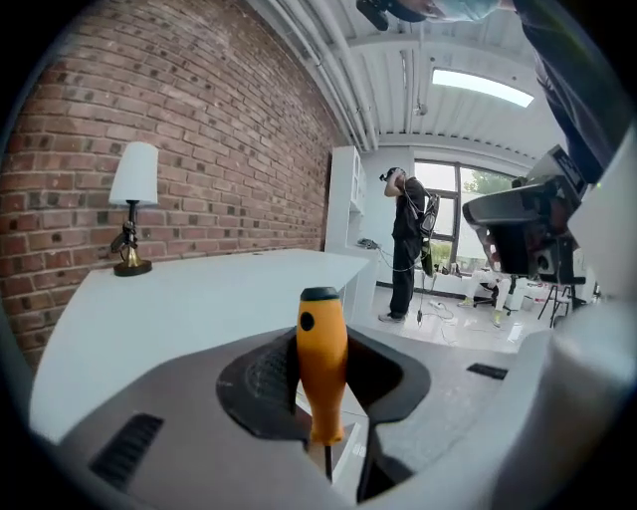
- please estimate depth for point [368, 121]
Round it. Reply in plain English.
- Point [368, 121] sits about 1.7 m away.
- How far away from the viewer does point [350, 206] sit? Round it. Reply in plain English.
- That's 1.9 m.
- Of point [349, 176] and the screwdriver at [321, 369], is the latter farther from the camera?
- nope
- Camera-to-point [235, 164] range? Round it. Reply in plain English.
- 0.7 m, roughly.
